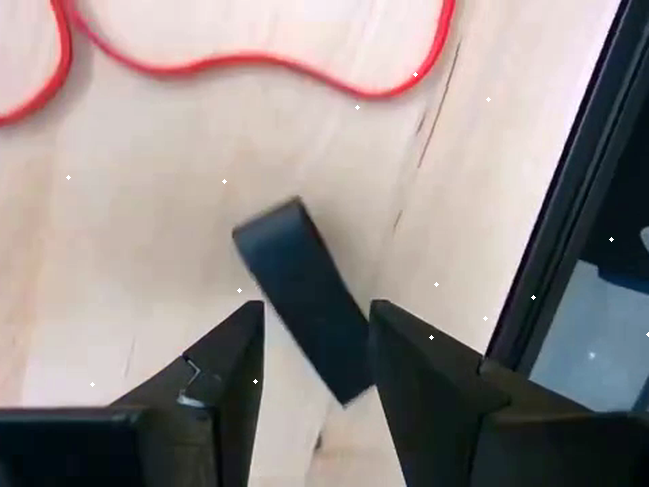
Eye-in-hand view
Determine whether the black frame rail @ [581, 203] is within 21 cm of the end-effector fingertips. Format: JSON {"answer": true}
